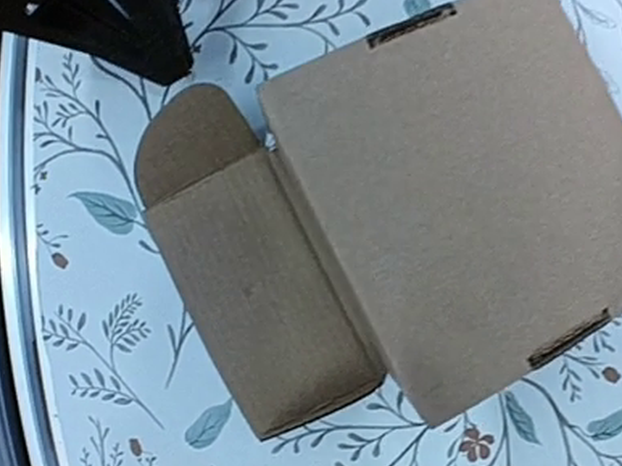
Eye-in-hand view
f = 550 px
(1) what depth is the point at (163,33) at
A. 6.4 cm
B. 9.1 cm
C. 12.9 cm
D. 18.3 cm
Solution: D.
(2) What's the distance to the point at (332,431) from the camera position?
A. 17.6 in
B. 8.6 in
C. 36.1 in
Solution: B.
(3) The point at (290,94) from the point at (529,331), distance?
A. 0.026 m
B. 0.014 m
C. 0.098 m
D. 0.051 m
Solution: C.
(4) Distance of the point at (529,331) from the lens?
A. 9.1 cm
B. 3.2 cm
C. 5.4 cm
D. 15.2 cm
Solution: D.
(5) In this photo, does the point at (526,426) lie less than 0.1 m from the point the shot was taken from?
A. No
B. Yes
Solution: A.
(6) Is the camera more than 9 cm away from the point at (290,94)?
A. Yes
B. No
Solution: A.
